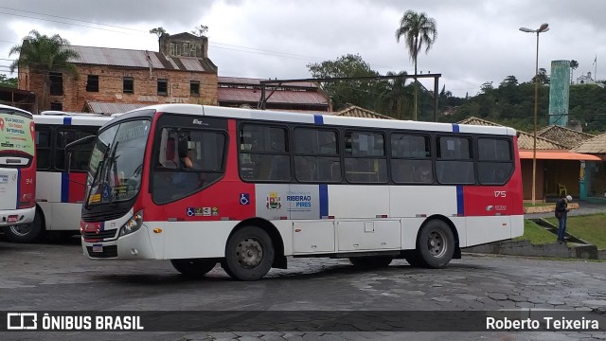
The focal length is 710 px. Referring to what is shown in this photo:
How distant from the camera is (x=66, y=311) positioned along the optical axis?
9.21 m

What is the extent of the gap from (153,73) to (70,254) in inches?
1633

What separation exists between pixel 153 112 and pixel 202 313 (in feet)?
12.8

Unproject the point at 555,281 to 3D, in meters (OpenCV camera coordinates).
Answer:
(4.75, 2.09, 13.30)

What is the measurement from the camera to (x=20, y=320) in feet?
28.0

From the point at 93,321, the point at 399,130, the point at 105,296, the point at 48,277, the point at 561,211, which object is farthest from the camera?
the point at 561,211

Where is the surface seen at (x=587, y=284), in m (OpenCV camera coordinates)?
(5.28, 2.12, 13.12)

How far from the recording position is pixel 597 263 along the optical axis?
22.3m

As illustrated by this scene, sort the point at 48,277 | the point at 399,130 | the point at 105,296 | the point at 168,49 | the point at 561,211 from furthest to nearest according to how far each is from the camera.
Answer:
the point at 168,49 > the point at 561,211 > the point at 399,130 > the point at 48,277 > the point at 105,296

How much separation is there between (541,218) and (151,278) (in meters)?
23.9

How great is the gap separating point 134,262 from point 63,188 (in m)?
3.50

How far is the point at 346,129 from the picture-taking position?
1399 centimetres

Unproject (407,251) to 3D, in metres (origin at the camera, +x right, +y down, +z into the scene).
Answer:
(2.23, 1.72, 15.04)

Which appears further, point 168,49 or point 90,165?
point 168,49

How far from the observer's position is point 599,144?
156ft

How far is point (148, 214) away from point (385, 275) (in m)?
4.90

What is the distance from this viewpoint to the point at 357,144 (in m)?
14.2

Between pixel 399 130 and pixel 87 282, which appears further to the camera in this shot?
pixel 399 130

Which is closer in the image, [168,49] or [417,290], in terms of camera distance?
[417,290]

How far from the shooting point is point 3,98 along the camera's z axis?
45.2m

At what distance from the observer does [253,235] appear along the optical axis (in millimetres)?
12555

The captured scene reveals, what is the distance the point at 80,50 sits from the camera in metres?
57.2

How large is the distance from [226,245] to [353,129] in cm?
369
